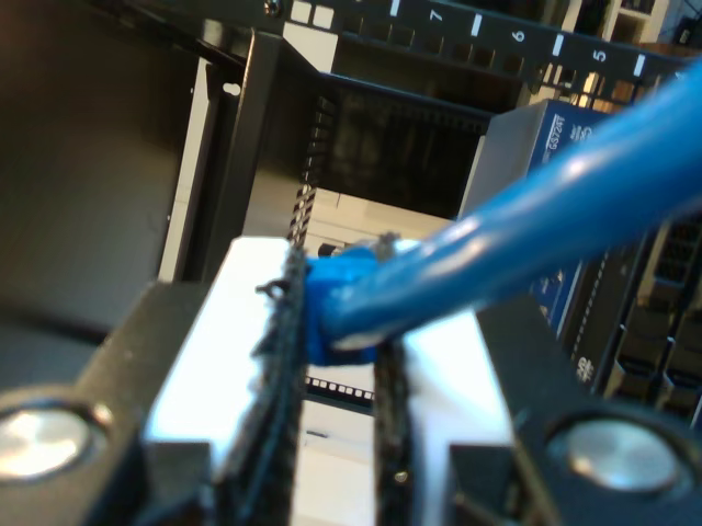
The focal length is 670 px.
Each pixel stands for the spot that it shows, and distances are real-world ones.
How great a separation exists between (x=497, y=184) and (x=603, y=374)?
0.14 metres

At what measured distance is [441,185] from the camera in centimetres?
260.4

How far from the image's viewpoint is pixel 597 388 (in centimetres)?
38.3

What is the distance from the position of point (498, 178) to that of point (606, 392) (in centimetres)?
15.6

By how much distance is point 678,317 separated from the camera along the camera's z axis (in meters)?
0.37

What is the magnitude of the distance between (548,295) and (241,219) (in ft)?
0.61

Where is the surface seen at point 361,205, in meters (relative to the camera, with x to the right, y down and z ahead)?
(0.010, -0.224, 2.714)

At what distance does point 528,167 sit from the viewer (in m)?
0.37

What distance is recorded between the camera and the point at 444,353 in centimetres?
7.9

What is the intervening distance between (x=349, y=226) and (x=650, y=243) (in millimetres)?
2409

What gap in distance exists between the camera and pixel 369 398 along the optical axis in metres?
1.26

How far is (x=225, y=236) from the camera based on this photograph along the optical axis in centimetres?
41.0

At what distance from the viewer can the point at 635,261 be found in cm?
36.8

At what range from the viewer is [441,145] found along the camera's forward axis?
2.55 meters

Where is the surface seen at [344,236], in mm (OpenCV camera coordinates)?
(-58, -102, 2782)

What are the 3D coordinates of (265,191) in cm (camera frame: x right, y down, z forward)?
(-6.3, -4.7, 45.0)

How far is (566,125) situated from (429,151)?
7.256 ft

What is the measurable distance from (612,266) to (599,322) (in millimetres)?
32
